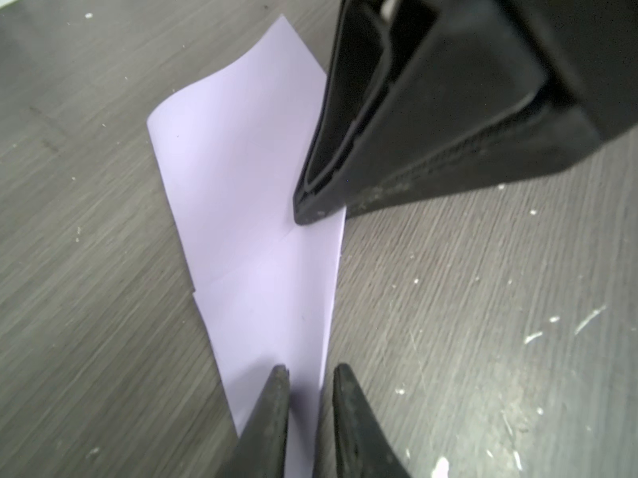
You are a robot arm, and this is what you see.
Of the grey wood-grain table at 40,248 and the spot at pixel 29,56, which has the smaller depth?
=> grey wood-grain table at 40,248
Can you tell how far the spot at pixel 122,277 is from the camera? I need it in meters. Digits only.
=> 0.132
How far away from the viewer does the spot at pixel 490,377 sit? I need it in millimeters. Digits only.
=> 113
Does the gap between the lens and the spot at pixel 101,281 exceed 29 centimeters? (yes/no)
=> no
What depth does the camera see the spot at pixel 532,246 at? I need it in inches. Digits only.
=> 5.4
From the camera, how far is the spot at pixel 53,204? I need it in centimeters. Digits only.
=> 15.2
